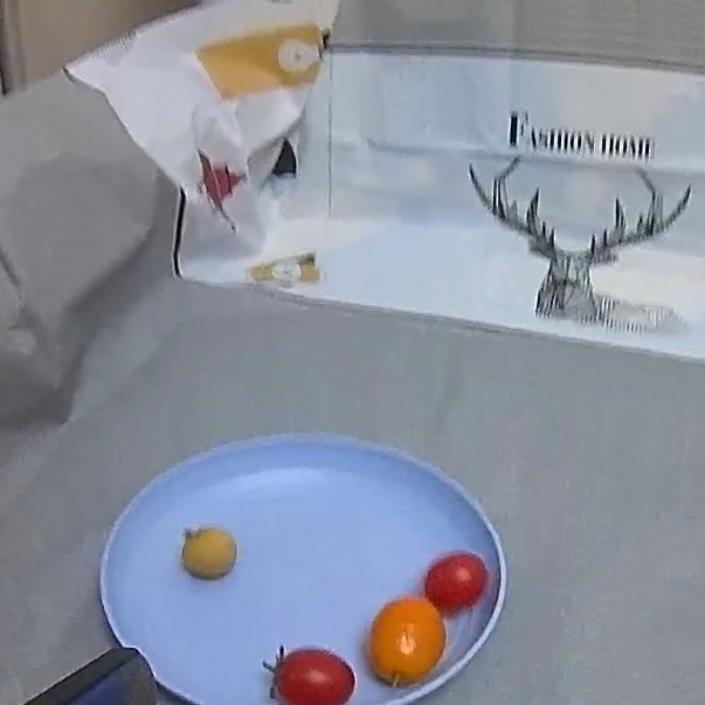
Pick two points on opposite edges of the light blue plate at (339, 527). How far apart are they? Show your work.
Real size ≈ 19.2 cm
Opposite edges: (101, 582), (504, 582)
Apparent size = 504 − 101 = 403 px
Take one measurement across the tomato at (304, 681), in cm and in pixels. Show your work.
Real size ≈ 3.5 cm
Opposite edges: (271, 681), (354, 681)
Apparent size = 354 − 271 = 83 px
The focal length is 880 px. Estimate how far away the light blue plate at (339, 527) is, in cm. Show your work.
Distance from the camera = focal length × real size ÷ apparent size = 880 × 19.2 ÷ 403 = 41.9 cm
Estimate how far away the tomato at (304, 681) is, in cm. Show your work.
Distance from the camera = focal length × real size ÷ apparent size = 880 × 3.5 ÷ 83 = 37.1 cm
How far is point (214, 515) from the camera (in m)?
0.45
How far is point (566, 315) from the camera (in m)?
0.67
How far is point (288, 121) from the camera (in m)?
0.72
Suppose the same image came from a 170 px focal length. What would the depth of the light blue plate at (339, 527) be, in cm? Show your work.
Distance from the camera = focal length × real size ÷ apparent size = 170 × 19.2 ÷ 403 = 8.1 cm
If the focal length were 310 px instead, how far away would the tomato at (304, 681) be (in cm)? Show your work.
Distance from the camera = focal length × real size ÷ apparent size = 310 × 3.5 ÷ 83 = 13.1 cm
